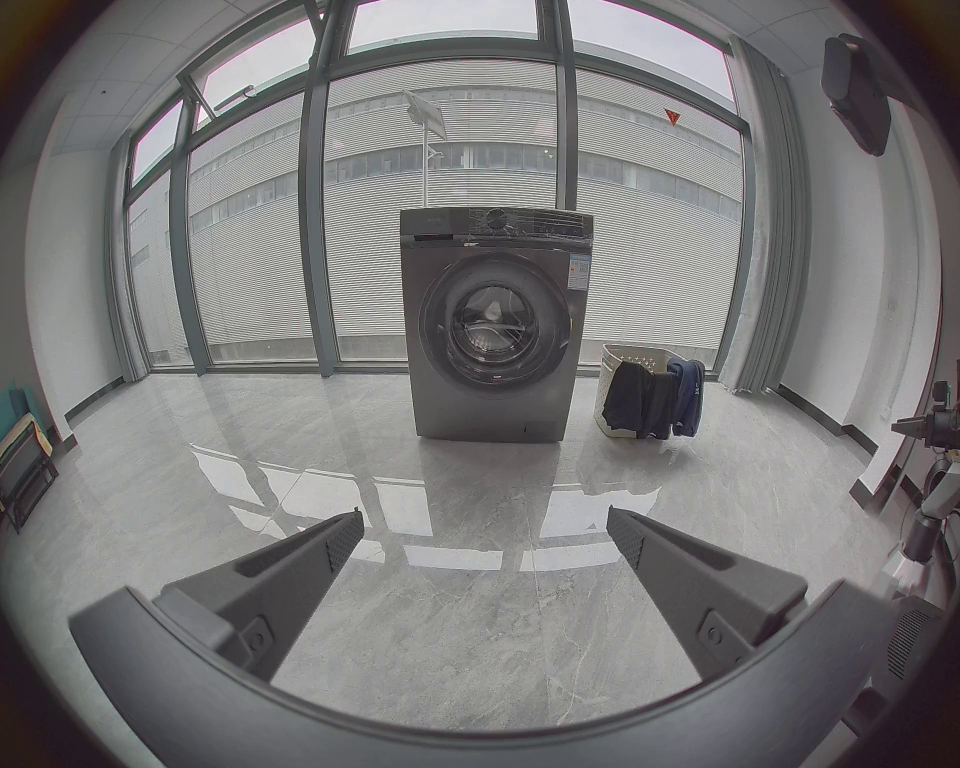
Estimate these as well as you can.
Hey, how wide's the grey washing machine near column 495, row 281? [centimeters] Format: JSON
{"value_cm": 57.8}
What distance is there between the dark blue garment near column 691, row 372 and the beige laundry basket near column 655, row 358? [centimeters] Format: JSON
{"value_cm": 26.9}
